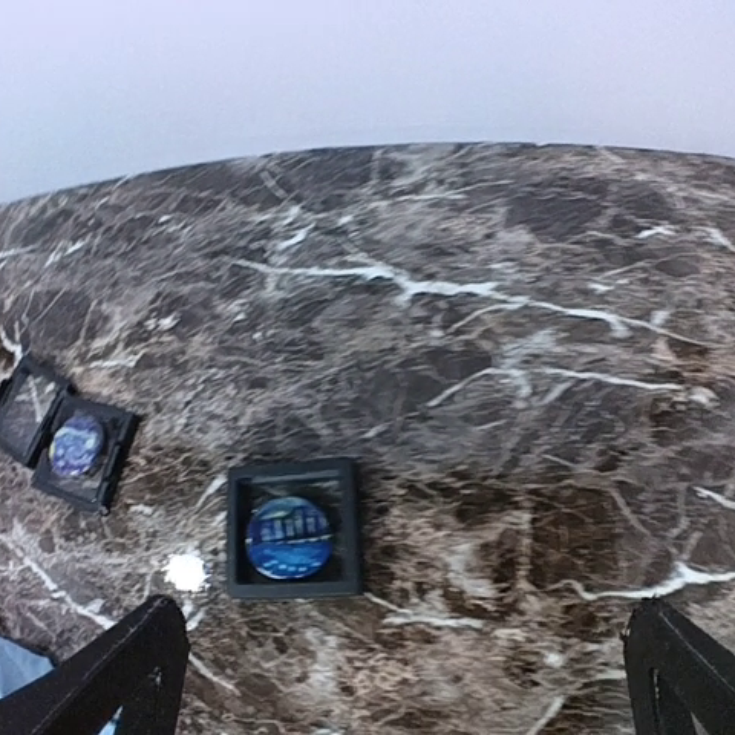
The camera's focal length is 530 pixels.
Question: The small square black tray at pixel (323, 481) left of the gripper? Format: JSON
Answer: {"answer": true}

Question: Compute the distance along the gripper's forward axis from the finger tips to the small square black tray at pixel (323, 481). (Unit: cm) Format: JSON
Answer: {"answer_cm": 15.3}

